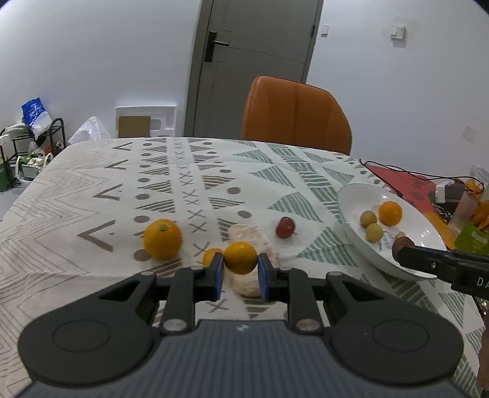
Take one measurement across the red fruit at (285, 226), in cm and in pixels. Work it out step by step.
Actual size ≈ 2.6 cm
Edges: (280, 238), (290, 218)
Size in pixels = √((290 - 280)² + (238 - 218)²) = 22 px
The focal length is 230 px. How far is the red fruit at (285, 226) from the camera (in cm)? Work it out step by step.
Distance = focal length · actual size / size in pixels = 230 · 2.6 / 22 = 27.2 cm
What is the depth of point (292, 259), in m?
0.24
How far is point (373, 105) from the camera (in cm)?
98.1
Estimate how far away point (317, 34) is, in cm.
132.6
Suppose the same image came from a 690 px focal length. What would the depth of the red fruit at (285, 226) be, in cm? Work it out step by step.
Distance = focal length · actual size / size in pixels = 690 · 2.6 / 22 = 81.5 cm
